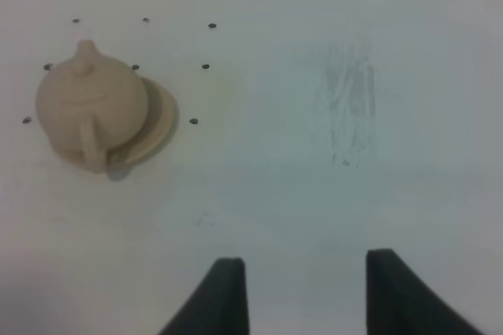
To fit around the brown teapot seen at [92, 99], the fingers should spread 0.080 m.
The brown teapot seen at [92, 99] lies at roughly 0.408 m from the camera.
